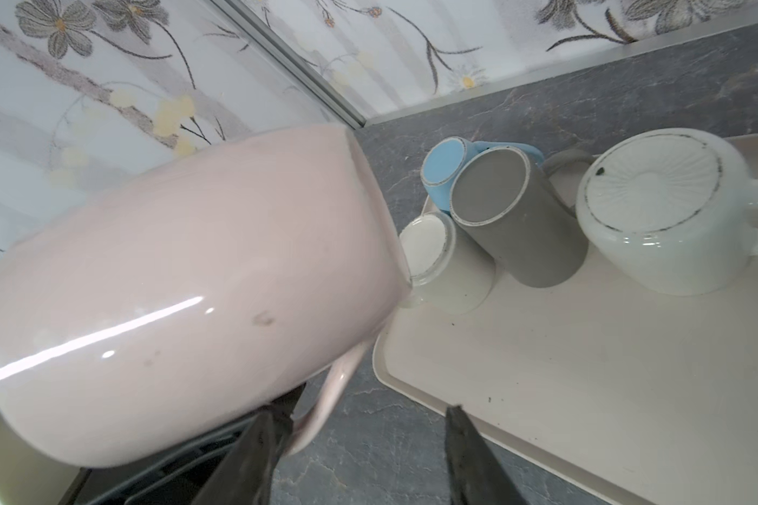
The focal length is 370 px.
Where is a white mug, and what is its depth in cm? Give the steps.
Position in the image: (451, 267)
Endpoints: (446, 215), (449, 313)
Apparent size = sqrt((449 - 446)**2 + (313 - 215)**2) = 98 px
Actual size ~ 9.9 cm
Distance from the camera = focal length * actual size / apparent size = 370 * 9.9 / 98 = 37.4 cm
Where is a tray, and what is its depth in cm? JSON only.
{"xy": [686, 404], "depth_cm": 24.7}
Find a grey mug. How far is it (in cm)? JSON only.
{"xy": [509, 208], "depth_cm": 28.2}
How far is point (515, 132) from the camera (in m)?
0.476
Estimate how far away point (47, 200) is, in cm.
57.3
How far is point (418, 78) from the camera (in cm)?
66.5
